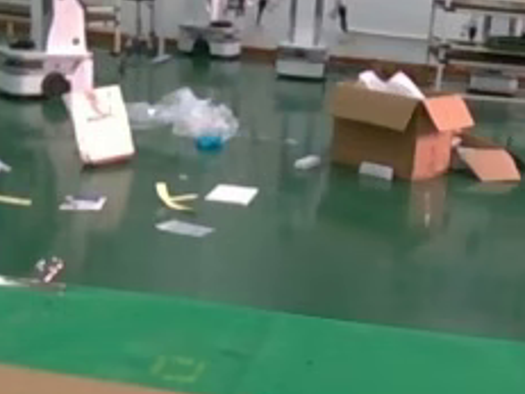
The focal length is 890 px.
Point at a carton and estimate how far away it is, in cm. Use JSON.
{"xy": [398, 133], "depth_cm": 454.6}
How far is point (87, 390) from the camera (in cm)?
69.2
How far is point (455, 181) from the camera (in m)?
4.79
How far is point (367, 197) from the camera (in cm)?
433.6
